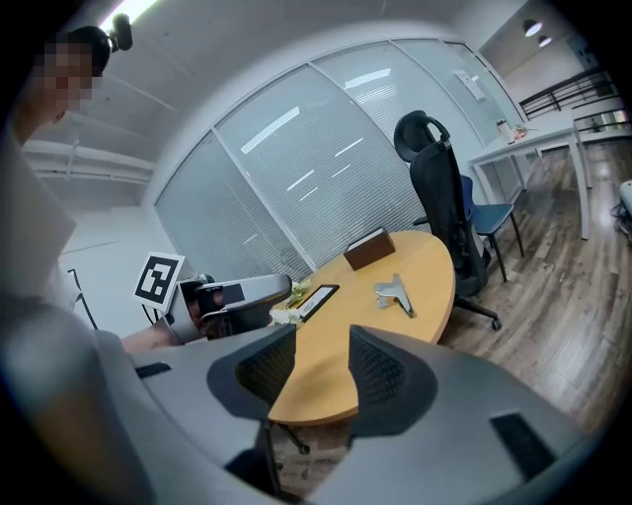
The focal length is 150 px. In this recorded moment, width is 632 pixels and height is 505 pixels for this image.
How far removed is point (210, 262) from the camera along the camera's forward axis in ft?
4.076

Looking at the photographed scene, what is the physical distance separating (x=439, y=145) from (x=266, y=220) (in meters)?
1.155

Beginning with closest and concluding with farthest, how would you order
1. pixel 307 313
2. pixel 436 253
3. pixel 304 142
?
pixel 436 253
pixel 307 313
pixel 304 142

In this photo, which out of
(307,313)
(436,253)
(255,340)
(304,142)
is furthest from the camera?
(304,142)

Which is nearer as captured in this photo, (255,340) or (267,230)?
(255,340)

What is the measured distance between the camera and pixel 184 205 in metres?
1.142

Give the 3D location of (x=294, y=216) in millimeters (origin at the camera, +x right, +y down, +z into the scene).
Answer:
(-181, -278, 1122)

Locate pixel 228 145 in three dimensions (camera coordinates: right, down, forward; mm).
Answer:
(-780, -934, 1018)

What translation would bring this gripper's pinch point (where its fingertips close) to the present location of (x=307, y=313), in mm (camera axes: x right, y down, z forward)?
(-35, 185, 453)

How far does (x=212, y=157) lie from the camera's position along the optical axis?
1045 millimetres

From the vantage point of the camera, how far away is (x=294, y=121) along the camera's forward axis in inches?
37.97

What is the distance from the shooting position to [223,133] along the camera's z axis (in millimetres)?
992

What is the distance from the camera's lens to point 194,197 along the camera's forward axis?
112.6cm

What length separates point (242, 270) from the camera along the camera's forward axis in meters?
1.242

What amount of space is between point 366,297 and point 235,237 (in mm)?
1175

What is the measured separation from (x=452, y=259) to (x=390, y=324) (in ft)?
1.754

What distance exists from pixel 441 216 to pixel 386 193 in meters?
0.706

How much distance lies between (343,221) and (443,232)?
733mm

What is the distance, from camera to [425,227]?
103.8 centimetres

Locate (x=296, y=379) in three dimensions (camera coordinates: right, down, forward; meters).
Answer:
(-0.051, 0.299, 0.287)

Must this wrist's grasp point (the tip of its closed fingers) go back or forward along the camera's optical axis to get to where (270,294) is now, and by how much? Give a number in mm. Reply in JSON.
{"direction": "forward", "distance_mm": 55}

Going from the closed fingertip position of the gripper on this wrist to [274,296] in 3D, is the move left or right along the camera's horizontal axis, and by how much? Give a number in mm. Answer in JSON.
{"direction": "left", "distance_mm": 44}

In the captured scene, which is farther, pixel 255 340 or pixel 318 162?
pixel 318 162

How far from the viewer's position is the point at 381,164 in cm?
100.3

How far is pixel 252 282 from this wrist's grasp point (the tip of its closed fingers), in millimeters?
85

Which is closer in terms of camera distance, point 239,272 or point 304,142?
point 304,142

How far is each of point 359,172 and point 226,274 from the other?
144.5 cm
